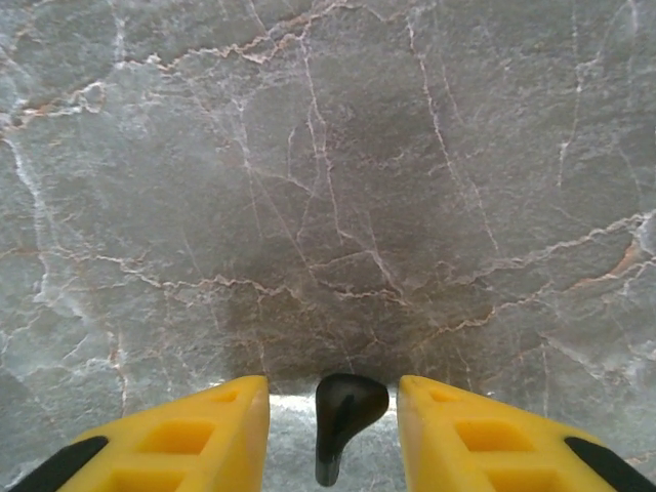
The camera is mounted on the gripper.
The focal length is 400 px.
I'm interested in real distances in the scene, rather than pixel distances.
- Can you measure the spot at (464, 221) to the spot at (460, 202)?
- 0.4 centimetres
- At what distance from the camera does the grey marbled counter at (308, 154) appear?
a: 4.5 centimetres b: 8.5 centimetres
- b
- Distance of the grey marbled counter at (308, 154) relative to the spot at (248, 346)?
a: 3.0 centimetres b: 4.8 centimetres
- b
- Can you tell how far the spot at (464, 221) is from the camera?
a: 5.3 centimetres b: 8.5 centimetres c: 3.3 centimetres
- b
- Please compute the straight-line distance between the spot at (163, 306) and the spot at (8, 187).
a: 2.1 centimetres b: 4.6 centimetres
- b
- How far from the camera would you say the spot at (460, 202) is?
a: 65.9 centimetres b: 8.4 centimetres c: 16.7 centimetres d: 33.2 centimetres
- b
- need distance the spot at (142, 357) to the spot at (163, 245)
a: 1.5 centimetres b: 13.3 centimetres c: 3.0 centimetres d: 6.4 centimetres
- c
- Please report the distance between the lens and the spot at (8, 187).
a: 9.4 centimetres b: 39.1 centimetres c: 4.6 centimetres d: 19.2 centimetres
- a
